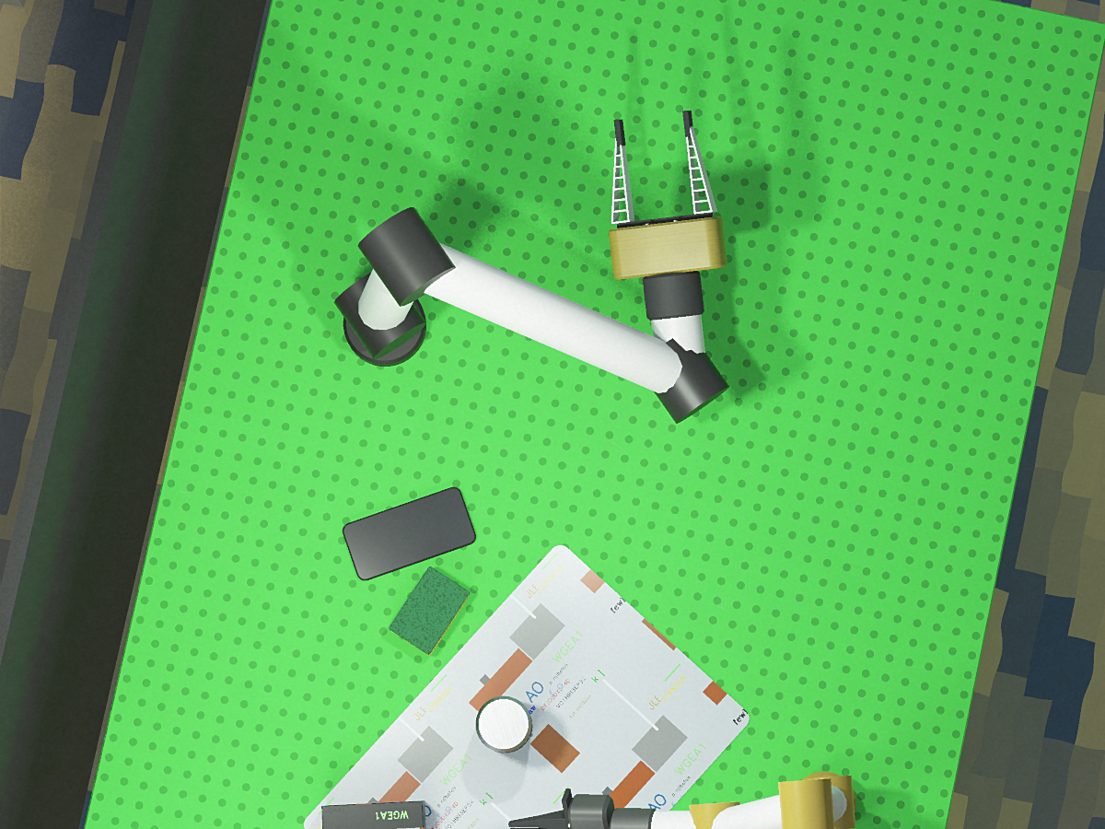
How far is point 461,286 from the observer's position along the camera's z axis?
157.21 inches

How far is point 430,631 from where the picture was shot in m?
4.289

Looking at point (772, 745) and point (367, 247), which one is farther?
point (772, 745)

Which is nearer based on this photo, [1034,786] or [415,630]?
[415,630]

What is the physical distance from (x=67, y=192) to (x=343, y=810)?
1.279m

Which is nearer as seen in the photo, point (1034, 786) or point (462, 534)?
point (462, 534)

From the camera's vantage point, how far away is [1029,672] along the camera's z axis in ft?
16.601

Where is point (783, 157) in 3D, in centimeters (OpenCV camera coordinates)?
(28.3, -31.4, 438.4)

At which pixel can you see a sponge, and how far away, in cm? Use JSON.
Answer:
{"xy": [429, 611], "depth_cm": 429.2}

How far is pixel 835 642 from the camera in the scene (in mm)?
4324

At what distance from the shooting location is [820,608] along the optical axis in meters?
4.328

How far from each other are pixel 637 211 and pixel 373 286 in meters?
0.448

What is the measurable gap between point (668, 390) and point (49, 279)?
1293 mm

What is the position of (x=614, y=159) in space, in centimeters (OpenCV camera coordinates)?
(7.3, -29.8, 418.6)

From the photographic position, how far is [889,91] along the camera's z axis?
439.2cm

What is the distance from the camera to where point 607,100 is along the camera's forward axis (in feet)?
14.408

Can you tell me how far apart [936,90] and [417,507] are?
32.14 inches

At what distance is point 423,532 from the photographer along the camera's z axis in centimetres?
433.0
